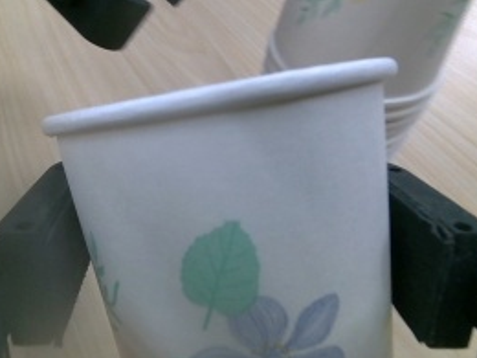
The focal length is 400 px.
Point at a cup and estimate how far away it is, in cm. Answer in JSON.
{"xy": [228, 171], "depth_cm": 5.7}
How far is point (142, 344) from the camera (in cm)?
7.1
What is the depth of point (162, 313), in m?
0.07
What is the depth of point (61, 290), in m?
0.07
